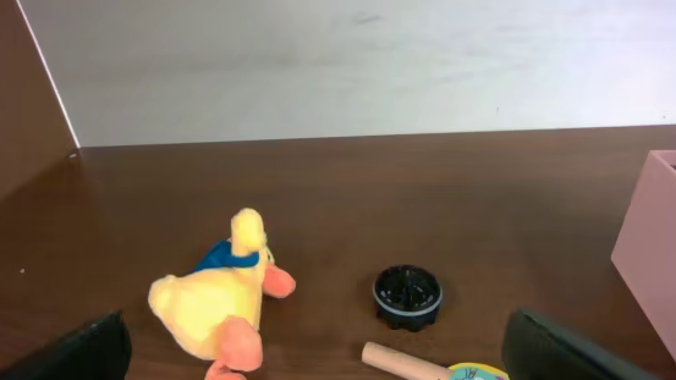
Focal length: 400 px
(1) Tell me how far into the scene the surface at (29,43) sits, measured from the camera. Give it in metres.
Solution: The surface at (29,43) sits about 0.605 m away.
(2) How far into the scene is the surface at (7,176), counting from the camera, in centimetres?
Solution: Approximately 55.7 cm.
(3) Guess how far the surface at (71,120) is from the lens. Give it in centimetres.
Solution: 67.0 cm or so.
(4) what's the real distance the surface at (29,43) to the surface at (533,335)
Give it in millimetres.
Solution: Straight line: 790 mm.
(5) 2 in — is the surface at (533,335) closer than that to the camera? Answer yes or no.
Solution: No.
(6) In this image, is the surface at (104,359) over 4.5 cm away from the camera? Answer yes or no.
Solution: Yes.
